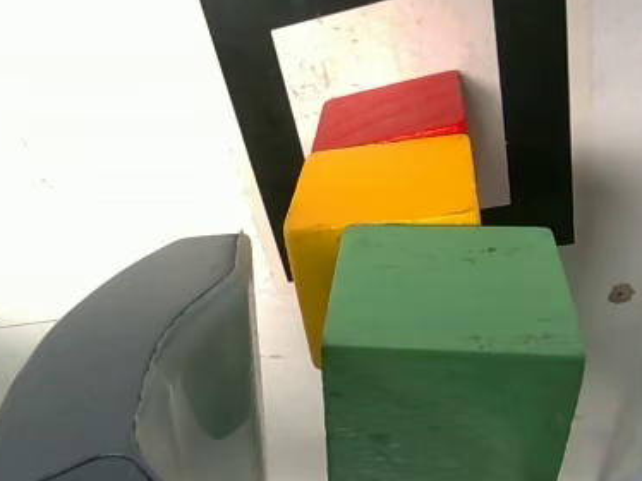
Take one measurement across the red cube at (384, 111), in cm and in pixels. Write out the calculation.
Real span ≈ 4.0 cm
Opposite edges: (319, 120), (463, 101)
Apparent span = √((463 - 319)² + (120 - 101)²) = 145 px
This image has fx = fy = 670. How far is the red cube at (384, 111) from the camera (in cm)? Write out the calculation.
Depth = focal length · real span / apparent span = 670 · 4.0 / 145 = 18.5 cm
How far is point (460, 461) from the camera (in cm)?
11.5
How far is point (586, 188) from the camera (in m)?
0.205
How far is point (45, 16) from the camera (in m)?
0.207
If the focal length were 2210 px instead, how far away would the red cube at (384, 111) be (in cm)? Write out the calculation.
Depth = focal length · real span / apparent span = 2210 · 4.0 / 145 = 61.0 cm
